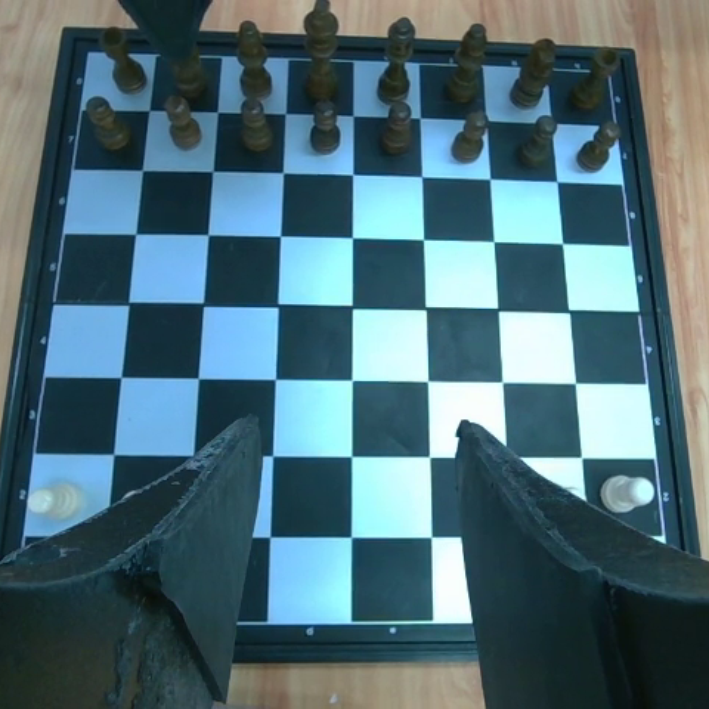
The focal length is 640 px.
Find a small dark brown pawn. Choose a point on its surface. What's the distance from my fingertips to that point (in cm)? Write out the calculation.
Where the fingertips would meet: at (358, 435), depth ≈ 14.9 cm
Small dark brown pawn: at (538, 148), depth ≈ 32.8 cm
Forward = object depth − fingertip depth = 32.8 − 14.9 = 17.9 cm
Right of the fingertips ≈ 9.1 cm
Down from the fingertips ≈ -12.6 cm
Total distance = √(forward² + right² + down²) = √(17.9² + 9.1² + (-12.6)²) = 23.7 cm
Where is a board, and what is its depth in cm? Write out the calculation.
Location: (355, 294)
Edges: (15, 339), (673, 362)
Span in the image = √((673 − 15)² + (362 − 339)²) = 658 px
Physical span ≈ 31.4 cm
Depth = focal length × physical span / span in the image = 640 × 31.4 / 658 = 30.5 cm
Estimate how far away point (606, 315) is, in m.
0.315
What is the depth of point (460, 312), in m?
0.311
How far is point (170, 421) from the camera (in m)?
0.291
